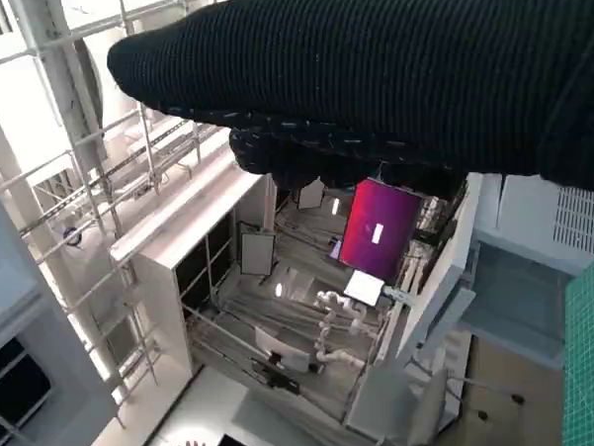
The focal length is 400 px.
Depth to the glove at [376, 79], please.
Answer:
2 inches.
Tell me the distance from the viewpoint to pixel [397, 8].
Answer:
2 inches.
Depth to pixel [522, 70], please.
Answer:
2 inches.
